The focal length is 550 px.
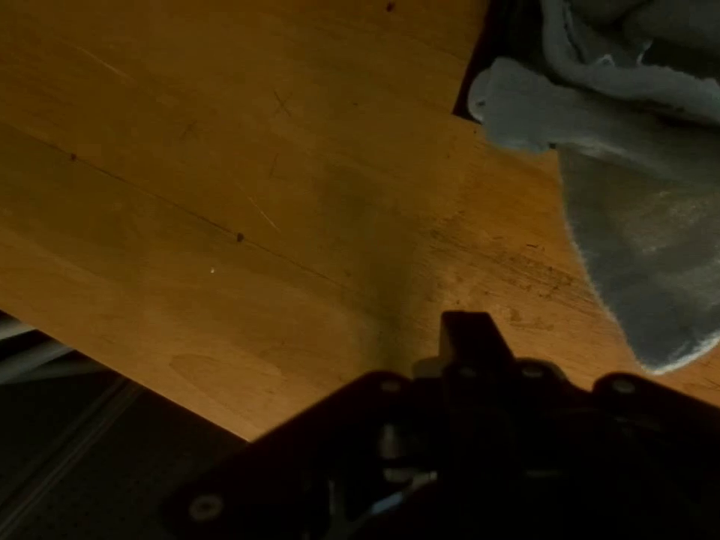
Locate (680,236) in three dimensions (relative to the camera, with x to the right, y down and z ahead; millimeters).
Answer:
(86, -9, 147)

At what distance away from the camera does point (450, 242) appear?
336mm

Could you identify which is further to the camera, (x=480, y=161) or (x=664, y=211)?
(x=480, y=161)

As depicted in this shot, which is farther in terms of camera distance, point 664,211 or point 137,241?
point 137,241

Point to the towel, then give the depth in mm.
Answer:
[681, 247], 146 mm

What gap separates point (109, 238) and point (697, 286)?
0.378 meters

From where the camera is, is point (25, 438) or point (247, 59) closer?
point (247, 59)

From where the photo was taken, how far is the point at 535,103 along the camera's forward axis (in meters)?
0.155

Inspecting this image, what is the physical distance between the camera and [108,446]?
963 mm

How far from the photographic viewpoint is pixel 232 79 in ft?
1.133

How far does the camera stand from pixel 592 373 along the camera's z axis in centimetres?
33.3

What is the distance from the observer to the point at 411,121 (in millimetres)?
322

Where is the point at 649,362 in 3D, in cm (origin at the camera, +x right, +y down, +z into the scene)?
(7.2, 2.3, 13.5)

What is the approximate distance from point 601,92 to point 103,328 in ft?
1.285

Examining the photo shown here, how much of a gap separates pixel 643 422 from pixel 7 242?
462 millimetres

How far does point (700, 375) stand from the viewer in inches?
12.46

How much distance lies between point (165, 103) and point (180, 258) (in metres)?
0.105

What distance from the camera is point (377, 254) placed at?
351mm
